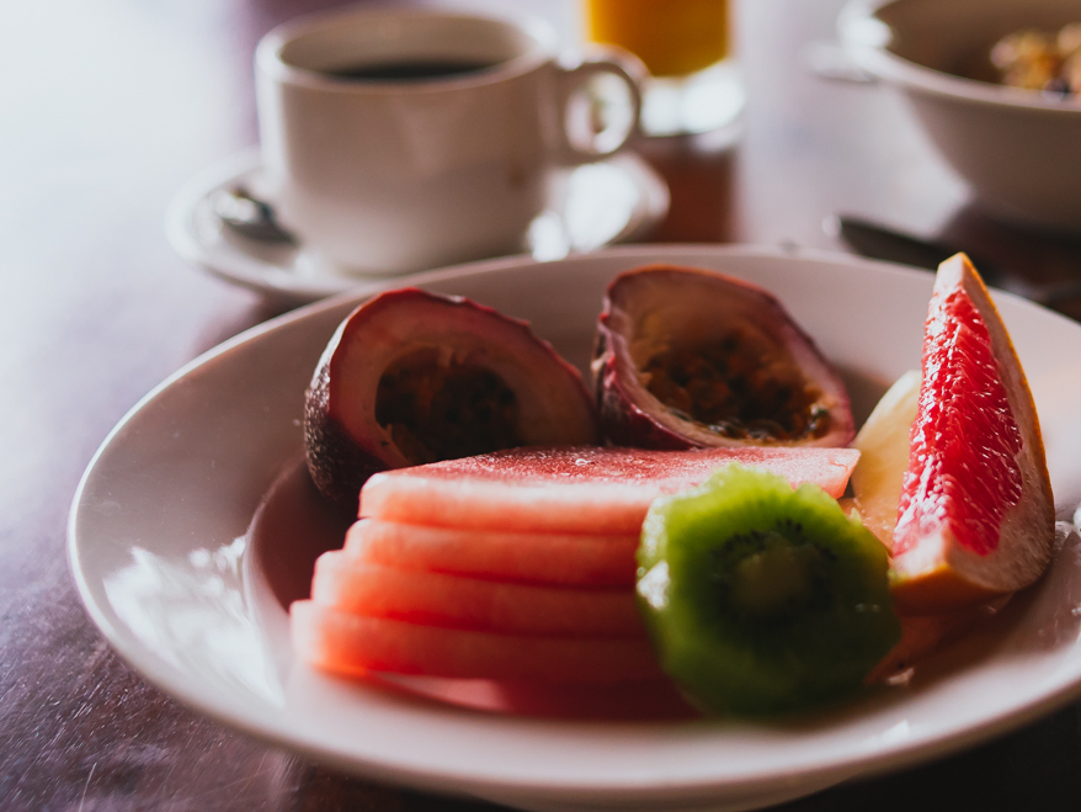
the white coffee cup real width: 72 millimeters
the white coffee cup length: 105 millimeters
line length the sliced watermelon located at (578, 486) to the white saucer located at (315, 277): 201 millimeters
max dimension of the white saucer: 144 millimeters
